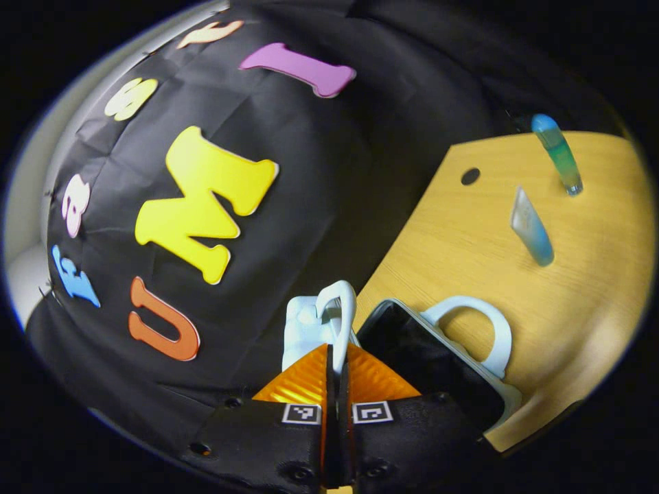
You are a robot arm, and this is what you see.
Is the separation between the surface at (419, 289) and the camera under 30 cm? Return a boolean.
False
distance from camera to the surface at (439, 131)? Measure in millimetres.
447 mm
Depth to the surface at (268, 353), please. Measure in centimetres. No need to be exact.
53 cm
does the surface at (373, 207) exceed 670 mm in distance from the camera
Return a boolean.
False
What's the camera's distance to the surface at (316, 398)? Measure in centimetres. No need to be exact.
7 cm
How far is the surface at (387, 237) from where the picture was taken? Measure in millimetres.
499 mm
